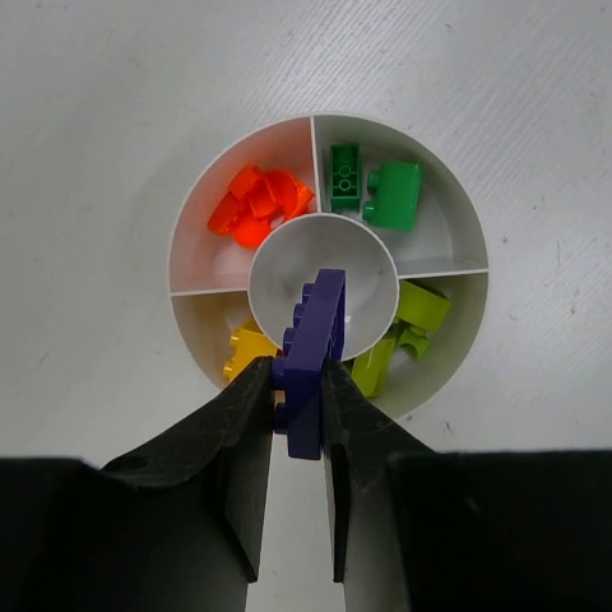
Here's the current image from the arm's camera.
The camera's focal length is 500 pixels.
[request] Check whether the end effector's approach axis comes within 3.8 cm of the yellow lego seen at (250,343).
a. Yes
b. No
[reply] b.
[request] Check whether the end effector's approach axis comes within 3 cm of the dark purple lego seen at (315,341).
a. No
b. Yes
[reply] b.
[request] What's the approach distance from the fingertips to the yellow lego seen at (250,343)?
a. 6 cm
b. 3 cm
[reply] a.
